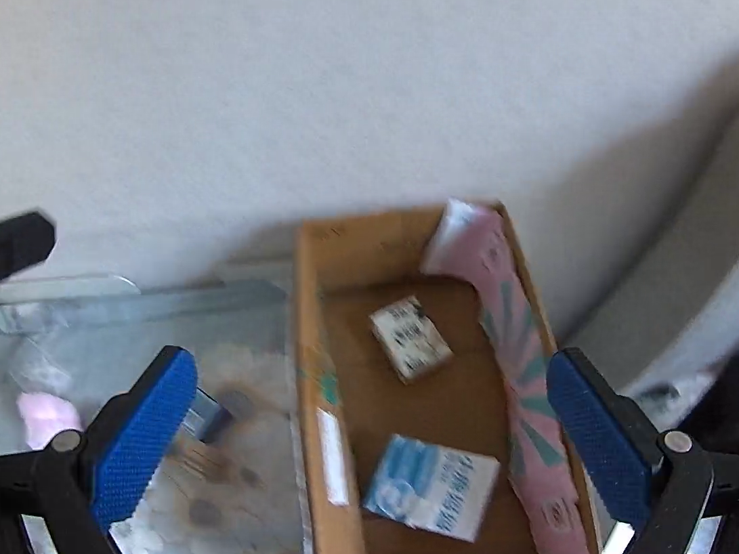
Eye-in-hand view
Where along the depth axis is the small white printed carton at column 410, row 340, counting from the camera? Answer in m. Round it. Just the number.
0.32

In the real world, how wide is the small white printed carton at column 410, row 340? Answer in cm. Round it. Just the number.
5

